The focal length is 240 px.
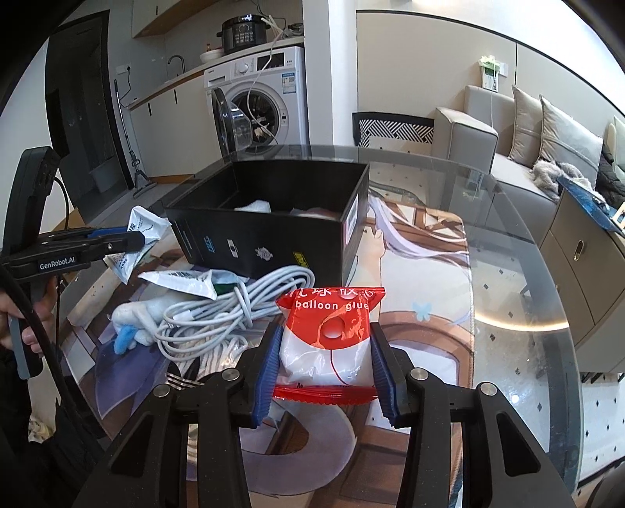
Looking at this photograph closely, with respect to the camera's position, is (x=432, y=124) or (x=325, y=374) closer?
(x=325, y=374)

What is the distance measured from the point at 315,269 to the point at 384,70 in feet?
5.197

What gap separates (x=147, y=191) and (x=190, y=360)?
92.44 inches

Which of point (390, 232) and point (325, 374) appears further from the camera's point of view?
point (390, 232)

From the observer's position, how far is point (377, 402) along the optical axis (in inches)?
5.21

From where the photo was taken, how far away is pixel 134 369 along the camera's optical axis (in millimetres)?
144

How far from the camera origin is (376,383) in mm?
90

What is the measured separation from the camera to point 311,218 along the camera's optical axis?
5.93 inches

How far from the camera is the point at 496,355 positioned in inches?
5.69

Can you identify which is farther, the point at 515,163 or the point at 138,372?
the point at 515,163

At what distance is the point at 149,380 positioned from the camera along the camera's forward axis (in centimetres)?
13.9

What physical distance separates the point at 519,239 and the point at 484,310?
6.79 inches

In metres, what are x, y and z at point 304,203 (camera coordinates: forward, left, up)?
(0.275, 0.024, 0.079)

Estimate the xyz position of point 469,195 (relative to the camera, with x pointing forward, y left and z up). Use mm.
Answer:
(367, -267, 139)

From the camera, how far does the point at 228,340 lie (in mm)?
146

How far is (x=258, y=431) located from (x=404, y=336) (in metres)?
0.122

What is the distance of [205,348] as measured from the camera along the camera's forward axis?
13.6cm
